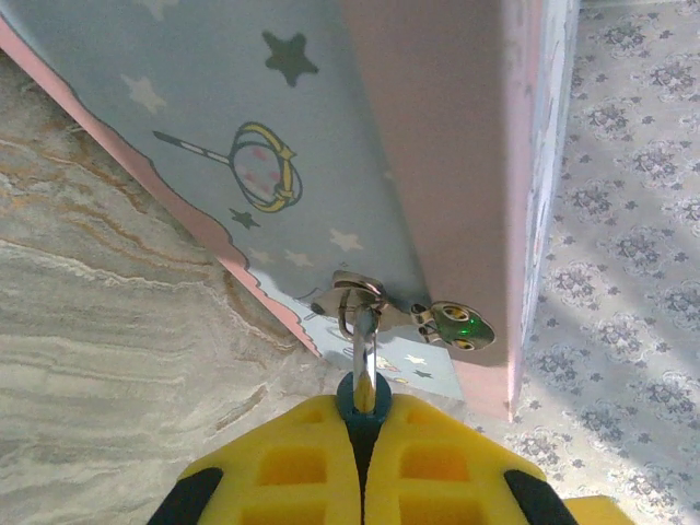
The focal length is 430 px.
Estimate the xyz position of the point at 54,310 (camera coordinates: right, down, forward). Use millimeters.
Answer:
(-61, 9, 85)

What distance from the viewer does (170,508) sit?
0.176 ft

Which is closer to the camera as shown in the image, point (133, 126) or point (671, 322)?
point (133, 126)

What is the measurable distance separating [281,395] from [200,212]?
0.10 m

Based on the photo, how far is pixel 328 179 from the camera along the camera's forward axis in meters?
0.06

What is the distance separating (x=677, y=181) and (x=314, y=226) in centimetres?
63.7

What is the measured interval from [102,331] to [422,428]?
7.3 centimetres

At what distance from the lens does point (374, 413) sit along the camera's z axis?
0.265ft

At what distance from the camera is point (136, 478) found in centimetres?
11.1

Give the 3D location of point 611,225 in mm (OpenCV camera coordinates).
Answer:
(344, -50, 570)

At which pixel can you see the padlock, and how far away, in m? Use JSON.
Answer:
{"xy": [361, 397], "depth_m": 0.081}

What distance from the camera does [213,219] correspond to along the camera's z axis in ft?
0.28

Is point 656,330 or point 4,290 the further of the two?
point 656,330

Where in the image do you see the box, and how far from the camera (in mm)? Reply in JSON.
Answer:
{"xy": [275, 109], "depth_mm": 53}

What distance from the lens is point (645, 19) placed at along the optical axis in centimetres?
57.3

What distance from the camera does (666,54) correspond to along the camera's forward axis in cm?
56.0

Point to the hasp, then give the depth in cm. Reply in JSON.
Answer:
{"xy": [361, 299], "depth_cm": 8.9}

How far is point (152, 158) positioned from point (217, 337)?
69 mm

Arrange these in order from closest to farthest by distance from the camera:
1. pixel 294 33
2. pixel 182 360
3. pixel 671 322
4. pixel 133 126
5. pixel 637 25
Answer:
pixel 294 33, pixel 133 126, pixel 182 360, pixel 671 322, pixel 637 25

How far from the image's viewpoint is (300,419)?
0.08 meters
